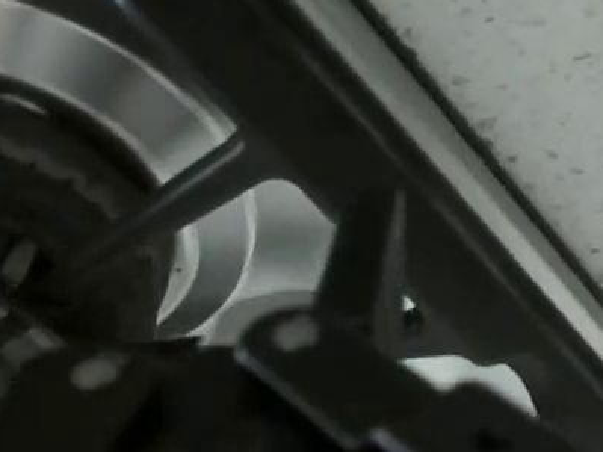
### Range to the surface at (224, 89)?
The surface at (224, 89) lies at roughly 0.229 m from the camera.

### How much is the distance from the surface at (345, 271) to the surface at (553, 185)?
From the surface at (345, 271) to the surface at (553, 185) it is 0.170 m.

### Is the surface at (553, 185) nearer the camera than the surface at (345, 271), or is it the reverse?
Of the surface at (553, 185) and the surface at (345, 271), the one in front from the camera's view is the surface at (345, 271).

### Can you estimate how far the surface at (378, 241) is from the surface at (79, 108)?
The straight-line distance between the surface at (79, 108) and the surface at (378, 241) is 0.198 m.

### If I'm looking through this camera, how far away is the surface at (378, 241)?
The distance between the lens and the surface at (378, 241) is 0.138 m.

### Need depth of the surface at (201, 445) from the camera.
The estimated depth of the surface at (201, 445) from the camera is 0.117 m.

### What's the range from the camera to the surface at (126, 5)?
Seen from the camera, the surface at (126, 5) lies at a depth of 0.215 m.

